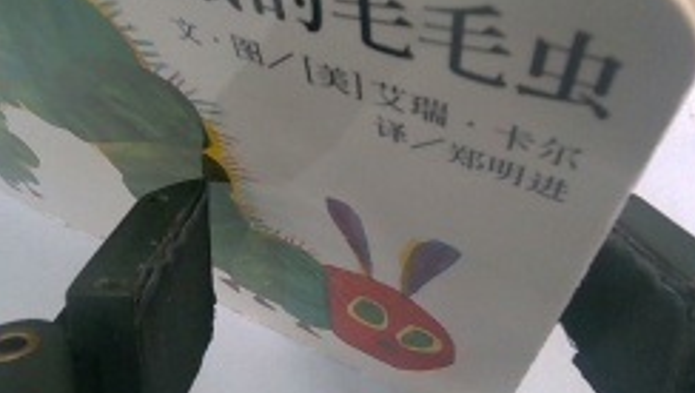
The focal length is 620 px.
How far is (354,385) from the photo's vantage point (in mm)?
152

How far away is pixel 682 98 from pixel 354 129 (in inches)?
1.24

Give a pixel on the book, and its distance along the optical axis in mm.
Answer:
(294,29), 60 mm

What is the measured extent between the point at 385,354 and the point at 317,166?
0.195 ft

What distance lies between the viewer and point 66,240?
18.1 cm

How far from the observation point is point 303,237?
9.2 cm

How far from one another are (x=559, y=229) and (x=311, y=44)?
0.03 metres

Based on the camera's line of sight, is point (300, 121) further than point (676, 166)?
No

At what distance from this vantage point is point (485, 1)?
47 millimetres

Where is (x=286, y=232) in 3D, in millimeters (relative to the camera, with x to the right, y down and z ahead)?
(-9, 5, 93)

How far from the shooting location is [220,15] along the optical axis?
63mm

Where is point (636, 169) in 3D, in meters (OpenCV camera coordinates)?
(0.025, -0.002, 0.054)

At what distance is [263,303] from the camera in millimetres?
142

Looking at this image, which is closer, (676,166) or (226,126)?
(226,126)

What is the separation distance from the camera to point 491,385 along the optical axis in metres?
0.10

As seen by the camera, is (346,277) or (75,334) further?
(346,277)

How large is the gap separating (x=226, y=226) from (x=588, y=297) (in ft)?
0.19

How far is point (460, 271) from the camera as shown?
8.0 cm
